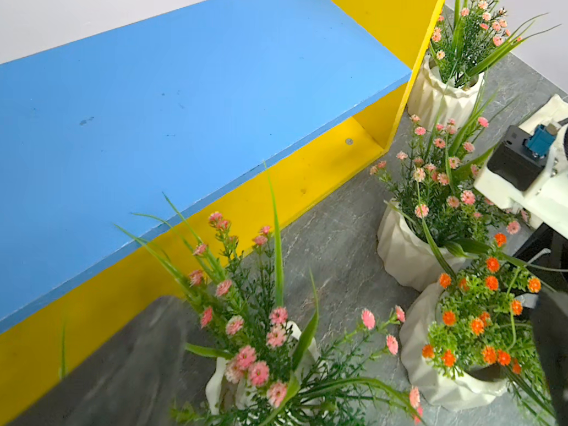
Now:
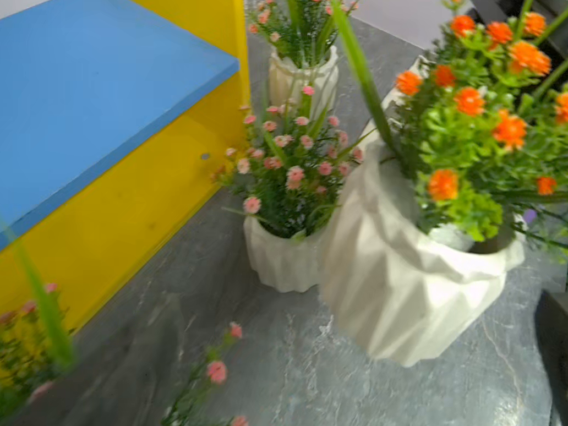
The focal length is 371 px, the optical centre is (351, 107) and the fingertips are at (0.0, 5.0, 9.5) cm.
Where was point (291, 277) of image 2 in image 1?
[414, 275]
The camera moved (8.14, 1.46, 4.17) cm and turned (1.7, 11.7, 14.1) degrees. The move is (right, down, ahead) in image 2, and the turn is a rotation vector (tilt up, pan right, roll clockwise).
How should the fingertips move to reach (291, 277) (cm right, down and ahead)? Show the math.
Match in image 1: (414, 275)
Lens distortion: small
Without the rotation = (414, 275) rotated by (-1.7, -11.7, -14.1) degrees = (379, 273)
Parallax in x = 379 - 291 = 88 px
Pixels from centre = 379 - 351 = 28 px
Depth = (focal length × move right - pixels from centre × move ahead) / parallax = (371 × 8.14 - 28 × 4.17) / 88 = (3019.94 - 116.76) / 88 = 2903.18 / 88 = 33.0 cm
Right of the camera ≈ -5.4 cm
Down from the camera ≈ 14.2 cm
Offset = (right, down, depth) - fingertips = (-5.4, 14.2, 33.0) - (0.0, 5.0, 9.5) = (-5.4, 9.2, 23.5) cm
Would the fingertips close on that exact spot? no
